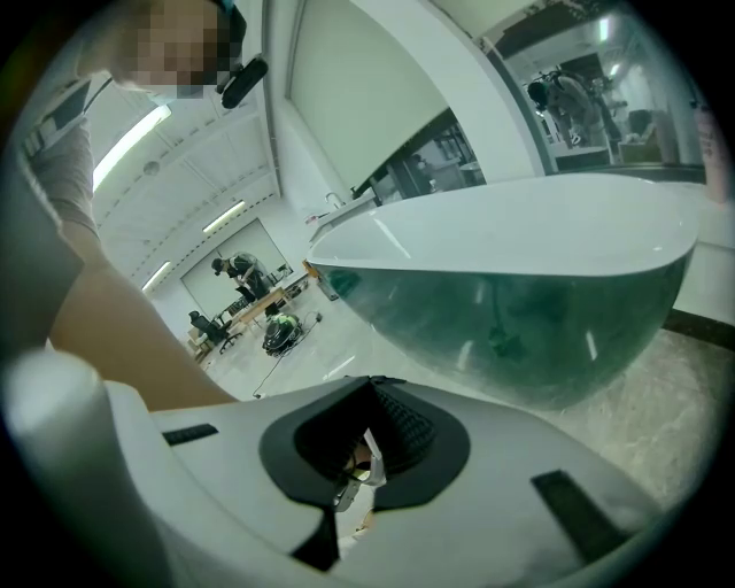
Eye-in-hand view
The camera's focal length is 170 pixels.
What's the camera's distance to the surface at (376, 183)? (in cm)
149.6 centimetres.
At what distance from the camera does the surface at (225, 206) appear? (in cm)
322.0 centimetres.
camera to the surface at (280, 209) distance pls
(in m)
4.874 metres.
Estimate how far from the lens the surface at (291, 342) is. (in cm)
157.2 centimetres.
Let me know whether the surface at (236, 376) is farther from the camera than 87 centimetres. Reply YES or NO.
YES.
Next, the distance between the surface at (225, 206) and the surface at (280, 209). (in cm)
185.8 centimetres.
